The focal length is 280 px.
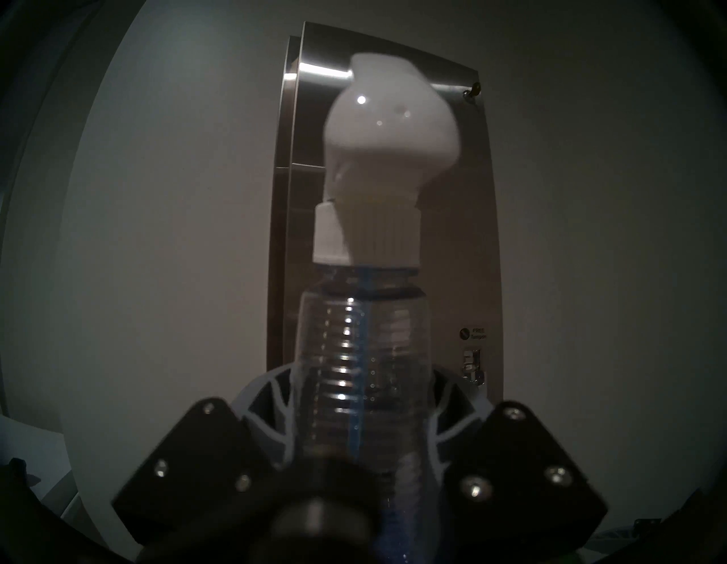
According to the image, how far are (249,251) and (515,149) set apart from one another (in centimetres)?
52.7

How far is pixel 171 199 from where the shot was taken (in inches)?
12.55

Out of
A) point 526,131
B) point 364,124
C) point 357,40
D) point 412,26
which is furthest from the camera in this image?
point 526,131

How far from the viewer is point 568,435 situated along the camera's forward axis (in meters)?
0.49

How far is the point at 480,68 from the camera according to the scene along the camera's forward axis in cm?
50.8

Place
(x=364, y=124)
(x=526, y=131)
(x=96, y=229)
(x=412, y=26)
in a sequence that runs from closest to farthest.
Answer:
(x=364, y=124) → (x=96, y=229) → (x=412, y=26) → (x=526, y=131)

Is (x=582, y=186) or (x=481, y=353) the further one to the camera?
(x=582, y=186)

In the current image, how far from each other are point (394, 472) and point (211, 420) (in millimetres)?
58

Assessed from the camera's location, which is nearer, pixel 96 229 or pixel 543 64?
pixel 96 229

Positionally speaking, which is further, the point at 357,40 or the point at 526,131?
the point at 526,131

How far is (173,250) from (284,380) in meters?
0.30

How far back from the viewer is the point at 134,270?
0.30 metres

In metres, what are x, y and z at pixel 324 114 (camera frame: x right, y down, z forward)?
(-0.049, -0.214, 0.334)

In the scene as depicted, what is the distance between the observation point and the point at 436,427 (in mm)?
82

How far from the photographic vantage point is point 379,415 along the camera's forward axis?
0.274 feet

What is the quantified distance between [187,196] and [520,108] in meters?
0.65

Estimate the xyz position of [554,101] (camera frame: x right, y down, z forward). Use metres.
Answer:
(0.464, -0.439, 0.567)

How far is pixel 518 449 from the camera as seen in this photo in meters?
0.06

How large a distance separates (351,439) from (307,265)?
0.25 m

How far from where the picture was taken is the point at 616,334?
0.49 m

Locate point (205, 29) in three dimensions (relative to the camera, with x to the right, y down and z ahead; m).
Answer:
(-0.251, -0.406, 0.344)

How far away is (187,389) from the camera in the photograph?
30.8cm

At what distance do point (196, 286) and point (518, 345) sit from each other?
50.6 cm
